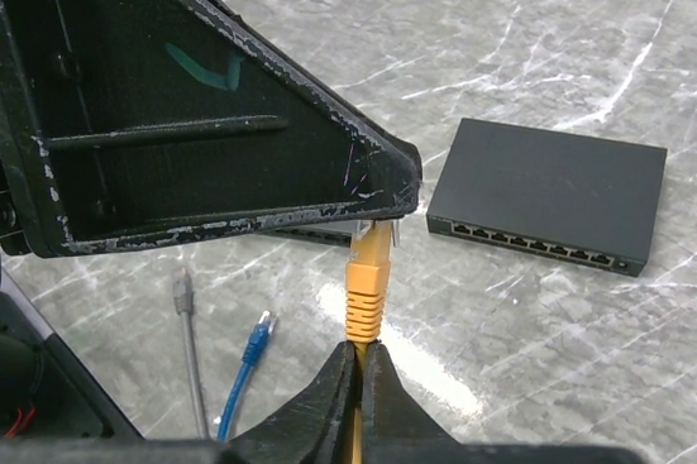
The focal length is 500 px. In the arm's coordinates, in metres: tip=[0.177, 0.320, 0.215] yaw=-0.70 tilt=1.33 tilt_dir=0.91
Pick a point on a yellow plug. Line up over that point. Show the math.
Yellow plug: at (368, 274)
Where the gripper would land: (361, 356)
Offset right in the picture ≈ 0.008 m
Offset up in the picture ≈ 0.012 m
Picture right, in the arm's axes = (cos(yaw), sin(yaw)) = (cos(-0.70), sin(-0.70)) = (0.765, -0.644)
Picture up, in the arm's axes = (-sin(yaw), cos(yaw)) = (0.644, 0.765)
Move = offset right × picture right + offset up × picture up = 0.008 × (0.765, -0.644) + 0.012 × (0.644, 0.765) = (0.014, 0.004) m
Goal = tip + move = (0.177, 0.320) + (0.014, 0.004) = (0.191, 0.324) m
Length of the move = √(0.014² + 0.004²) = 0.015 m
Lined up before the move (within 0.02 m)? 0.015 < 0.02, so yes
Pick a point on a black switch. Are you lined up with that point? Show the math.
Black switch: at (547, 195)
Where the gripper would land: (361, 356)
Offset right in the picture ≈ 0.095 m
Offset up in the picture ≈ 0.179 m
Picture right, in the arm's axes = (cos(yaw), sin(yaw)) = (cos(-0.70), sin(-0.70)) = (0.765, -0.644)
Picture up, in the arm's axes = (-sin(yaw), cos(yaw)) = (0.644, 0.765)
Move = offset right × picture right + offset up × picture up = 0.095 × (0.765, -0.644) + 0.179 × (0.644, 0.765) = (0.188, 0.076) m
Goal = tip + move = (0.177, 0.320) + (0.188, 0.076) = (0.365, 0.396) m
Length of the move = √(0.188² + 0.076²) = 0.203 m
Lined up (within 0.02 m)? 0.203 ≥ 0.02, so no
